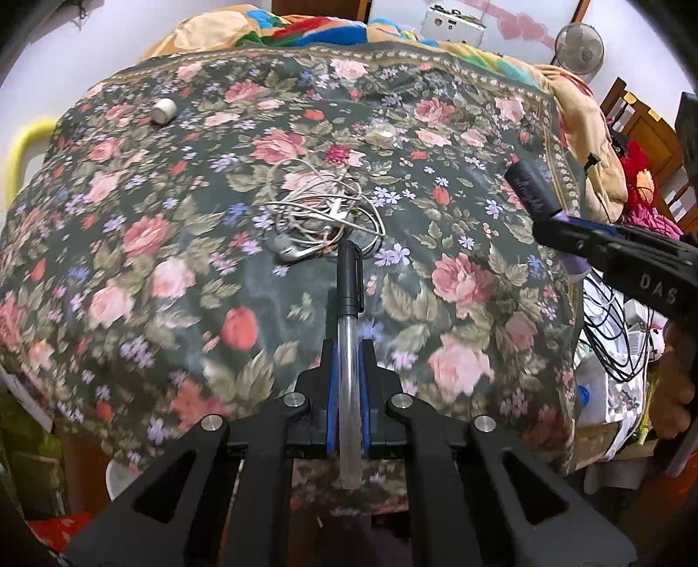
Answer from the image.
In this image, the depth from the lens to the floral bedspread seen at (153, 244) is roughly 175 mm.
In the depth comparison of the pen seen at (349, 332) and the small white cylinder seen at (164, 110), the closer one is the pen.
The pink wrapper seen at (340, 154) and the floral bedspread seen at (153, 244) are 190 mm apart.
